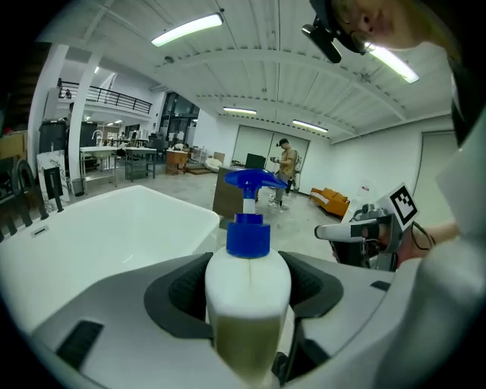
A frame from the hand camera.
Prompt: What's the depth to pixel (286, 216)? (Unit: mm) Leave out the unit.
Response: 2344

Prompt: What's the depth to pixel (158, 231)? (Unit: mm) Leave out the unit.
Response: 556

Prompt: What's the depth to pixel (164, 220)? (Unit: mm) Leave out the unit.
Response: 556

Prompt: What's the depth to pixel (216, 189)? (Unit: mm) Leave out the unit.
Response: 1286

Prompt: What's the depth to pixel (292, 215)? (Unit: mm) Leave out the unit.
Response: 2446

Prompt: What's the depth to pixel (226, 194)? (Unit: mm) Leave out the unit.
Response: 1280

